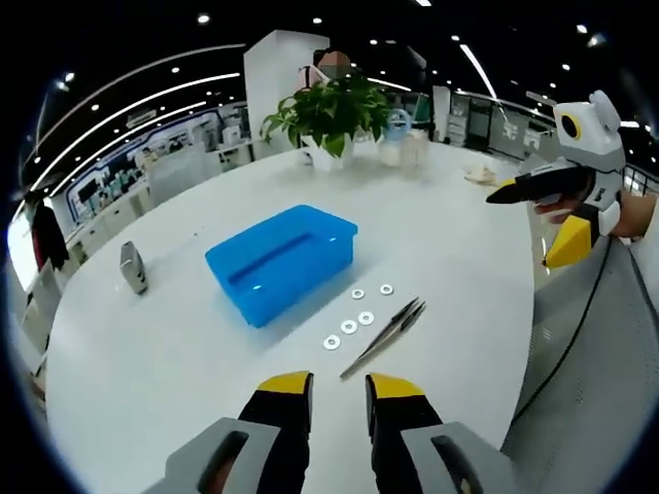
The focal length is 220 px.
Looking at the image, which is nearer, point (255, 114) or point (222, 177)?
point (222, 177)

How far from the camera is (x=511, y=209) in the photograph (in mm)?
436

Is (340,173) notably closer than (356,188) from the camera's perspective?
No

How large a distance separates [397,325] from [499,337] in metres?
0.123

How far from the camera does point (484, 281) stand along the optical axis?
253mm

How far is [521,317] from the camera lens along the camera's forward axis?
0.199m

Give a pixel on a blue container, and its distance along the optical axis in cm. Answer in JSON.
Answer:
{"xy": [277, 261], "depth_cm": 30.1}

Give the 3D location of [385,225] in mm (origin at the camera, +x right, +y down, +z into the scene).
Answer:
(78, -70, 370)

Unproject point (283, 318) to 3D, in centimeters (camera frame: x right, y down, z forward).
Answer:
(-6.4, 5.8, 23.1)

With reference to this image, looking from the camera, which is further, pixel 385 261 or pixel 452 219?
pixel 452 219

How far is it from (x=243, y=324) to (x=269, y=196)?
1.298 ft

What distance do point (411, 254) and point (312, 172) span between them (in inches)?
19.55

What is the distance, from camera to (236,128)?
2.550 metres

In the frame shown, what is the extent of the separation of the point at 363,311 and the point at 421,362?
8.5 cm

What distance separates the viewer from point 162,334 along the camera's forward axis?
0.680ft

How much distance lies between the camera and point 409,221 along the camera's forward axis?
379 mm

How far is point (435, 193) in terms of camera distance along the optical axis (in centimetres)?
48.7

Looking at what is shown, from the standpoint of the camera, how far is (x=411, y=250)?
12.32 inches
